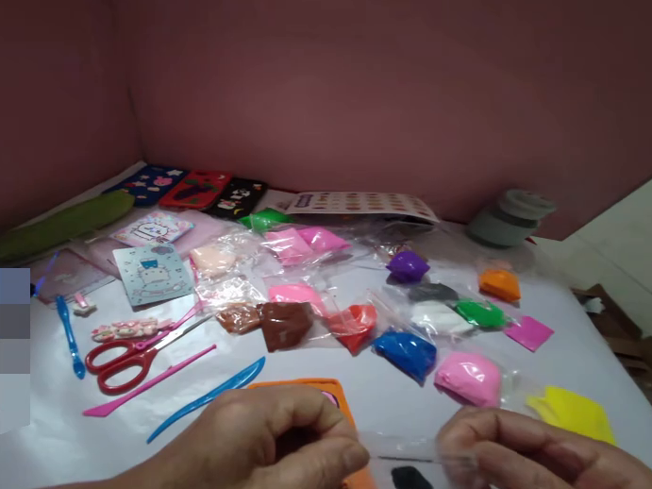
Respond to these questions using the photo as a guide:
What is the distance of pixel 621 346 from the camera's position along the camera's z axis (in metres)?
1.48

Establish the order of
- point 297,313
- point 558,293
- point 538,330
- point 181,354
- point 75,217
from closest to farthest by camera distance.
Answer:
point 181,354 → point 297,313 → point 75,217 → point 538,330 → point 558,293

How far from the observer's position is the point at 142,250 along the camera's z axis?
0.999ft

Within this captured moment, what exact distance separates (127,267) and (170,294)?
0.06 meters

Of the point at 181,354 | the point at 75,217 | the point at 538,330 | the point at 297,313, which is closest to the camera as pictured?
the point at 181,354

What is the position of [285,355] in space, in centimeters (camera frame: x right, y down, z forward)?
(-3.6, 13.0, 26.2)

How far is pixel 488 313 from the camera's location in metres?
0.37

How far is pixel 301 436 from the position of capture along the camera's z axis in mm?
162

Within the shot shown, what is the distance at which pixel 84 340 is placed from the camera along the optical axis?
0.22 metres

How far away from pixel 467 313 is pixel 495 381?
0.10m

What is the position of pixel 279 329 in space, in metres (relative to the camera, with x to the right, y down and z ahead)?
(-0.044, 0.104, 0.271)

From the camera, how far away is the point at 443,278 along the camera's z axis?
0.41m

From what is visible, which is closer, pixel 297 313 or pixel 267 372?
pixel 267 372

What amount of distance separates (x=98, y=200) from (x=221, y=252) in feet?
0.61

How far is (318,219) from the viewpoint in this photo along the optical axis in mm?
440

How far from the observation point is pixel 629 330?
1.47 meters

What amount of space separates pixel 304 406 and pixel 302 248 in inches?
9.79

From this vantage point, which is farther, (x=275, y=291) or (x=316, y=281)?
(x=316, y=281)

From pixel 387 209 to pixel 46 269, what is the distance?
42.4cm

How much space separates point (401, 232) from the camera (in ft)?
1.58

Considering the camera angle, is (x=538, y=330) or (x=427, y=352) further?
(x=538, y=330)

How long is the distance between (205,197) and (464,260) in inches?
15.80

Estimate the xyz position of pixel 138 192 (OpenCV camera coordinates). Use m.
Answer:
(-0.287, -0.107, 0.418)
